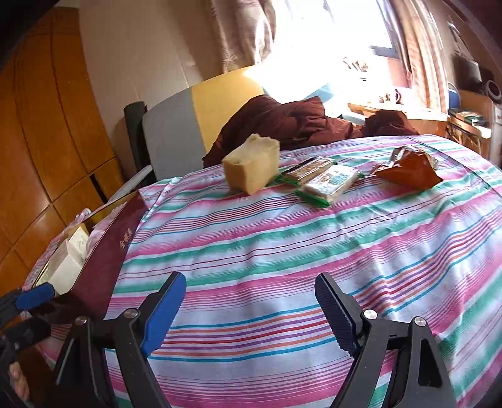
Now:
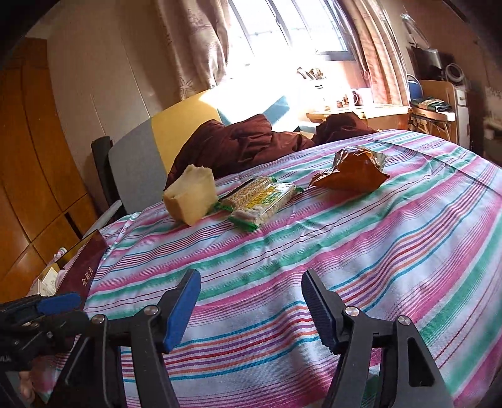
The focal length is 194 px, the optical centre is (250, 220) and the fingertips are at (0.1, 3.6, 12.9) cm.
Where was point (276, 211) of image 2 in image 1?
[342, 192]
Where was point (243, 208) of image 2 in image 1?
[312, 184]
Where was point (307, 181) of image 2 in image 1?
[367, 170]
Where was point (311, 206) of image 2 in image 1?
[374, 194]
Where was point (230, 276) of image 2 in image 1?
[308, 249]
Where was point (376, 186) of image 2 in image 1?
[429, 187]
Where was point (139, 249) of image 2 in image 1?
[189, 213]
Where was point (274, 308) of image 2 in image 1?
[360, 281]
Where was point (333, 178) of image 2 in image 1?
[393, 172]
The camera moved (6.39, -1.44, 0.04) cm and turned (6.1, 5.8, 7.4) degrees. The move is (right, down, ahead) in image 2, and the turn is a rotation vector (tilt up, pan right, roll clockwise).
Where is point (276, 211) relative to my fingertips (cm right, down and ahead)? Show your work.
Same point in image 1: (342, 192)
Lens distortion: too large to triangulate
Depth by eye ≈ 26.4 cm
Right of the camera = (x − centre x) × depth ÷ focal length = (276 − 250) × 26.4 ÷ 194 = 3.5 cm
Down from the camera = (y − centre y) × depth ÷ focal length = (211 − 220) × 26.4 ÷ 194 = -1.2 cm
Offset = (right, down, depth) − fingertips = (3.5, -1.2, 26.4) − (0.1, 3.6, 12.9) = (3.4, -4.8, 13.5) cm
Between the fingers? no
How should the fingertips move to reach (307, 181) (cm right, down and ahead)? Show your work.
Same point in image 1: (367, 170)
Lens distortion: too large to triangulate
Depth by eye ≈ 30.7 cm
Right of the camera ≈ 9.5 cm
Down from the camera ≈ -6.4 cm
Offset = (right, down, depth) − fingertips = (9.5, -6.4, 30.7) − (0.1, 3.6, 12.9) = (9.4, -10.0, 17.8) cm
Between the fingers? no
